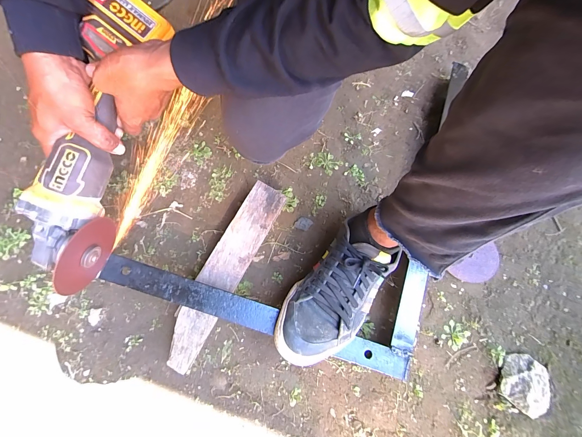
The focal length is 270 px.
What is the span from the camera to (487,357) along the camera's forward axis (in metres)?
0.445

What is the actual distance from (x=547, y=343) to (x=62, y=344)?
804 mm

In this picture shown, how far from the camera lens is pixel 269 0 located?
25.3 centimetres

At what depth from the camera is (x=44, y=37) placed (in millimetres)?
285

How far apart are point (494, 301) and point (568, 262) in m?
0.165

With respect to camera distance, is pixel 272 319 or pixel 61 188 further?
pixel 272 319

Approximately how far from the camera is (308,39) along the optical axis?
0.243m

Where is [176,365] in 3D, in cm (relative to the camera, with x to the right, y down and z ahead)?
(-17.3, 22.2, 41.6)

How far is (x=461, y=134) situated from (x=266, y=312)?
0.333 meters

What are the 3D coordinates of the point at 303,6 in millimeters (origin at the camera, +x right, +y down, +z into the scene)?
(10, -181, 235)

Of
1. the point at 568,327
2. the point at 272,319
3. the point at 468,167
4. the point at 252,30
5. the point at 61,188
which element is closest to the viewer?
the point at 468,167

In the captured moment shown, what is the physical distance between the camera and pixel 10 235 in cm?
51.3

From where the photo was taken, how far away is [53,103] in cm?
30.0

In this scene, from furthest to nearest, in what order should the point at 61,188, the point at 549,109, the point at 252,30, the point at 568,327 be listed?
the point at 568,327 → the point at 61,188 → the point at 252,30 → the point at 549,109

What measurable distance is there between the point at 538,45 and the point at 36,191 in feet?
1.543

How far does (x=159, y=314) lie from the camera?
479 millimetres

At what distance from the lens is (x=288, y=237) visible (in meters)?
0.515

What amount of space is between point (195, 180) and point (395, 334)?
452mm

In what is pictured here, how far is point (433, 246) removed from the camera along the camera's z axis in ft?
0.970

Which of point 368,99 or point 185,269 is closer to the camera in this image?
point 185,269

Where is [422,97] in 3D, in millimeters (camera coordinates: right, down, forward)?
(286, -264, 599)

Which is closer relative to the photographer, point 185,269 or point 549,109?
point 549,109

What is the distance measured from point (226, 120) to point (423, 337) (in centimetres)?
46.1
